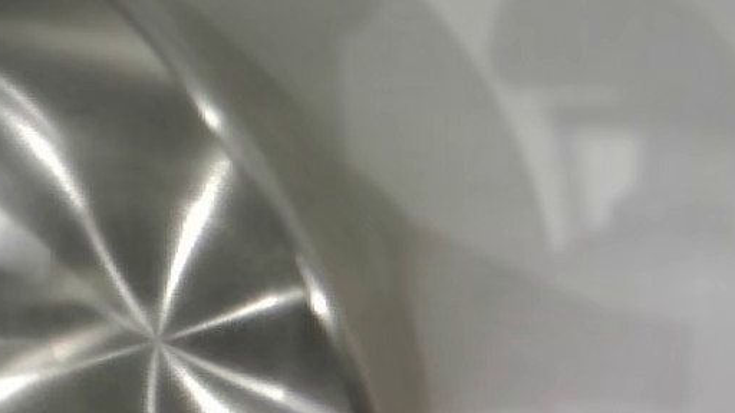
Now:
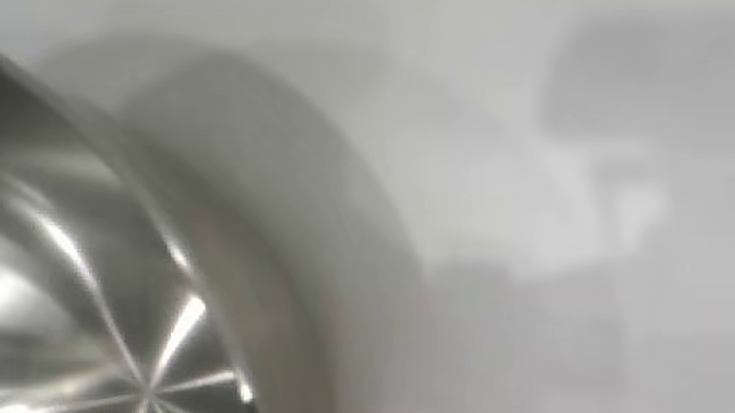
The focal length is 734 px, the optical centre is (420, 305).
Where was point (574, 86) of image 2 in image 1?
out of view
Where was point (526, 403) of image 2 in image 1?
[597, 372]
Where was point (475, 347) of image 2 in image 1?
[536, 302]
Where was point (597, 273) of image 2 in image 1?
[702, 213]
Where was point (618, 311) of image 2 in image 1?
[725, 262]
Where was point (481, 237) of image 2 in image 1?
[550, 164]
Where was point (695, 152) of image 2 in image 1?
out of view
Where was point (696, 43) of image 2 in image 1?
out of view
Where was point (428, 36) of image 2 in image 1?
out of view
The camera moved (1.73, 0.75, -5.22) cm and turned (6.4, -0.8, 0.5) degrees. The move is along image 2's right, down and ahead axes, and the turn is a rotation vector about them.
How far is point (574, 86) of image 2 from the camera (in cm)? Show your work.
In image 1: out of view, so can't triangulate
Depth by eye ≈ 24.2 cm
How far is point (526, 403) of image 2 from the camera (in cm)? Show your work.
In image 1: (597, 372)
Lens distortion: small
With the camera's turn undone = (597, 372) rotated by (-6.4, 0.8, -0.5) degrees = (612, 455)
Shift in x = 612 − 526 = 86 px
Pixels from centre = 612 − 420 = 192 px
Depth = (focal length × move right − pixels from centre × move ahead) / shift = (734 × 1.73 − 192 × (-5.22)) / 86 = (1269.82 − (-1002.24)) / 86 = 2272.06 / 86 = 26.4 cm
